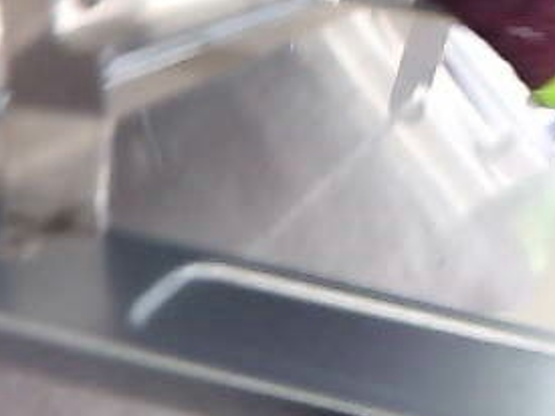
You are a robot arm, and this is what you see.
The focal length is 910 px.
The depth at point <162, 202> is 30.0 centimetres.
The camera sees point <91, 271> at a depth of 11.4 centimetres.
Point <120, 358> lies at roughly 10.0 centimetres from the camera.
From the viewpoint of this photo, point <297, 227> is 36.2 centimetres away.
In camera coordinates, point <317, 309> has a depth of 10.9 centimetres.
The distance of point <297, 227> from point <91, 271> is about 25.0 centimetres.
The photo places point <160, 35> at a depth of 27.9 centimetres.
